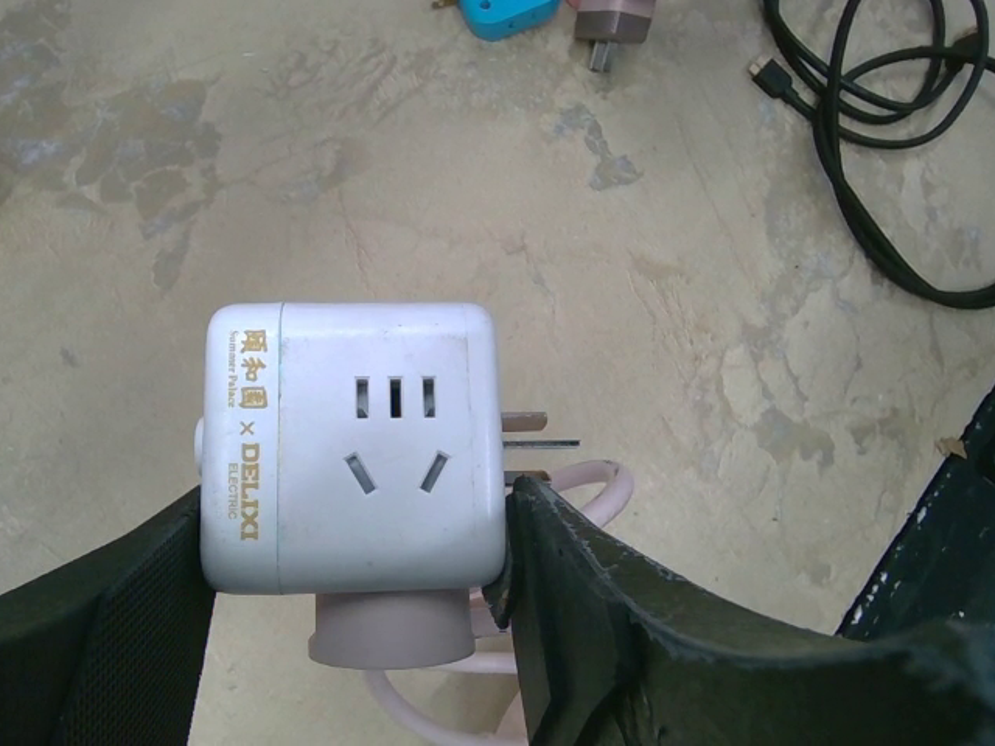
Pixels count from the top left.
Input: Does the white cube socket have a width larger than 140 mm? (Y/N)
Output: N
